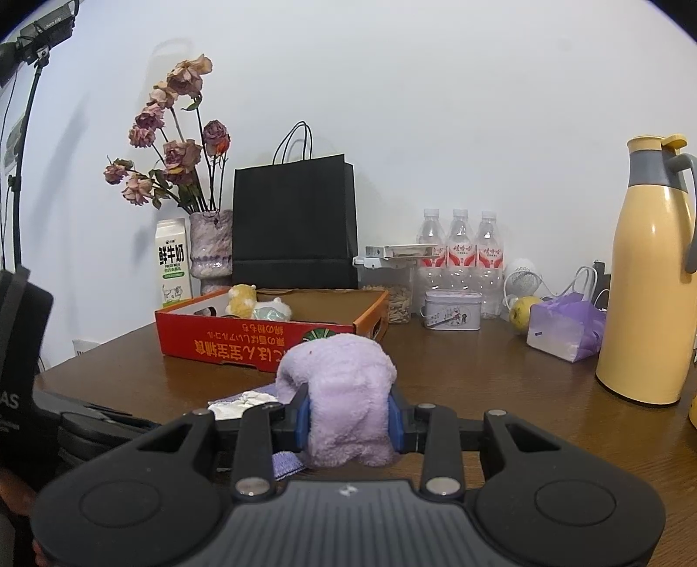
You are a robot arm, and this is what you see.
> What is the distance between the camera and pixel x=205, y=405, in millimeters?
Roughly 311 millimeters
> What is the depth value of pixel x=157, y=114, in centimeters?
Roughly 46.1 centimeters
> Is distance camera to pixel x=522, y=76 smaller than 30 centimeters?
No
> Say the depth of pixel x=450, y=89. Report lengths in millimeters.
Roughly 567 millimeters
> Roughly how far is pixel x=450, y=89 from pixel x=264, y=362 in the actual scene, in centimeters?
Roughly 67.3 centimeters
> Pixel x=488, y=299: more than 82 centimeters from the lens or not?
No
